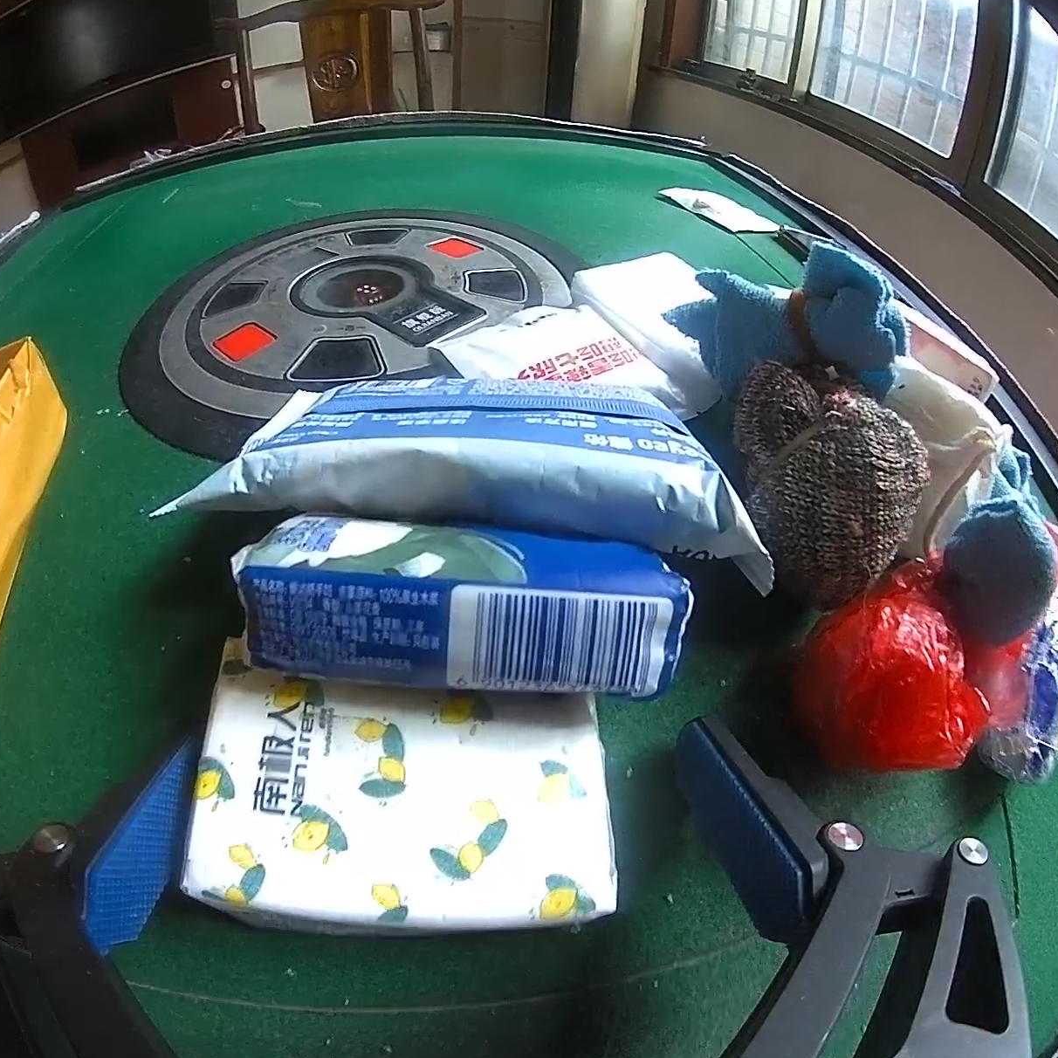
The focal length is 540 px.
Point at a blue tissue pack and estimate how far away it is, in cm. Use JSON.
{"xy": [468, 608], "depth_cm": 8.3}
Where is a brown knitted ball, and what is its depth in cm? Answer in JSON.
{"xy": [830, 477], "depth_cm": 10.2}
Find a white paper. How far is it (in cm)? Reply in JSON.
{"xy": [717, 211], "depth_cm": 31.2}
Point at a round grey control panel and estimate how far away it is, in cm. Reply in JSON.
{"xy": [346, 312], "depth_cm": 20.9}
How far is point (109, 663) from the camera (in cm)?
12.2
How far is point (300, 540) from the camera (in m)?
0.091
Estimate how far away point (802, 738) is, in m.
0.112
